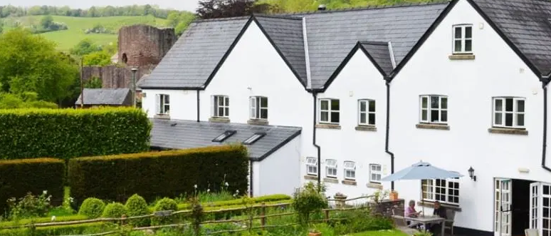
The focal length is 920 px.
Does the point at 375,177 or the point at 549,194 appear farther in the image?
the point at 375,177

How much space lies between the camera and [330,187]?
3729 cm

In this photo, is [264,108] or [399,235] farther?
[264,108]

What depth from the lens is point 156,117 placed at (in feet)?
152

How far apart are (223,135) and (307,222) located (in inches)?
528

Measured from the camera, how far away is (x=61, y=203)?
32.1 meters

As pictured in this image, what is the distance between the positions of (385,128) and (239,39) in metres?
9.71

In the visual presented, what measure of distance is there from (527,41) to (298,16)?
1447 cm

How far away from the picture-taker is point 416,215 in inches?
1228

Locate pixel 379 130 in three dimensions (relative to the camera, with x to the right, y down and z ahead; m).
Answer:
(4.00, 0.49, 35.23)

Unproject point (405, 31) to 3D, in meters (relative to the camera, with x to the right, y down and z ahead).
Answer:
(5.31, -3.55, 37.62)

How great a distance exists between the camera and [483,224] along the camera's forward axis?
31240mm

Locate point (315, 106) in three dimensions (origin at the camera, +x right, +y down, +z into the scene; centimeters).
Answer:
(167, -47, 3818)

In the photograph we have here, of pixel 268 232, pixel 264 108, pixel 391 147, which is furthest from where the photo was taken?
pixel 264 108

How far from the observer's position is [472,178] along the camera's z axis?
31671mm

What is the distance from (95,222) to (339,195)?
11.1 metres

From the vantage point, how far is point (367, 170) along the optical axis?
35.8 m

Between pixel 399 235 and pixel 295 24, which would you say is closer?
pixel 399 235

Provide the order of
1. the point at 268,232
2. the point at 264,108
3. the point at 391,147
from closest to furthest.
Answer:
1. the point at 268,232
2. the point at 391,147
3. the point at 264,108

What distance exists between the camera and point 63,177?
3184 centimetres

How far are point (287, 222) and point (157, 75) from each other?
796 inches

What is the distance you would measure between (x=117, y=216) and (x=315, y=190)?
6042 millimetres

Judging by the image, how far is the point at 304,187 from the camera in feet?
94.8
